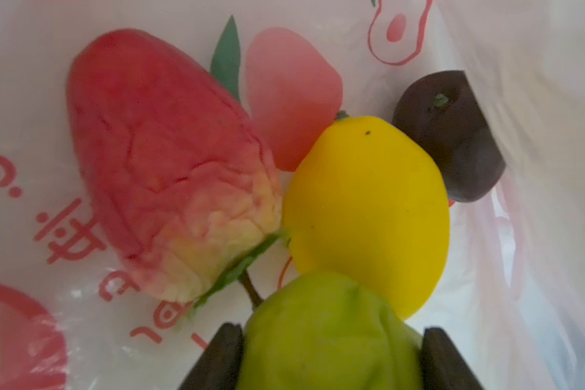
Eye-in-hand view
Of the lemon at (365, 199) and the dark purple fruit at (437, 113), which one is farther from the gripper's fingertips? the dark purple fruit
is the lemon at (365, 199) down or up from the red fruit at (292, 82) in the frame down
Which direction, right or left, would a robot push the red fruit at (292, 82) to get it to the dark purple fruit at (437, 113)? right
